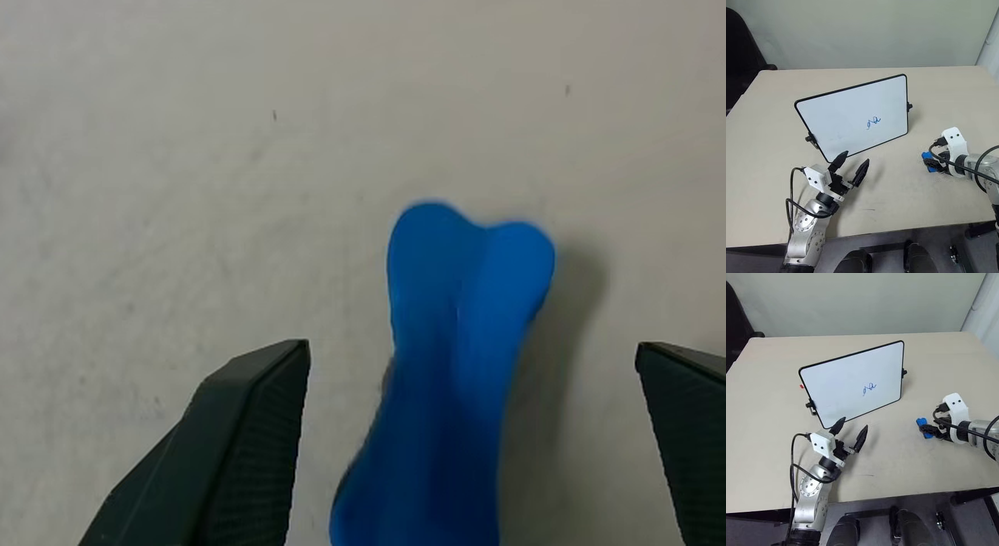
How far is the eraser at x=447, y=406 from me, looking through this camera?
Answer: approximately 108 millimetres
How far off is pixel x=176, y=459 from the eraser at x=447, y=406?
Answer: approximately 55 millimetres
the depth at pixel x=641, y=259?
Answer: approximately 131 millimetres
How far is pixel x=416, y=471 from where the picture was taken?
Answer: approximately 101 millimetres
